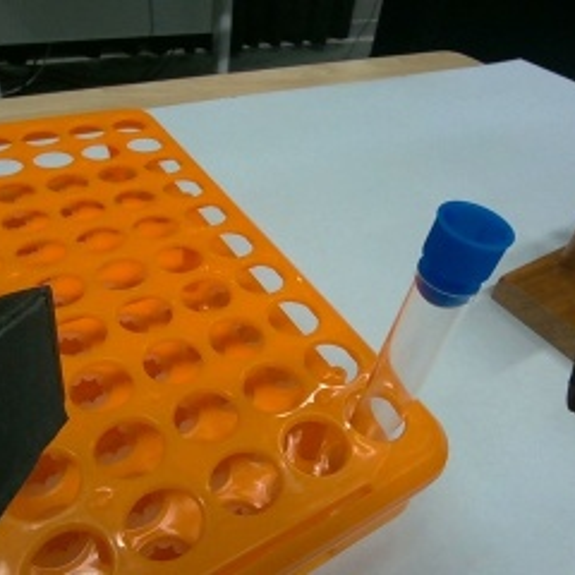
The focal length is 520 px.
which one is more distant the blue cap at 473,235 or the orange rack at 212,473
The orange rack.
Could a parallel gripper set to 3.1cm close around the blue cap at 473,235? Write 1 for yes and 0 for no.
1
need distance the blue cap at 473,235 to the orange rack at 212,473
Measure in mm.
Approximately 87mm.
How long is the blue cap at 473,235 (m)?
Approximately 0.023m.
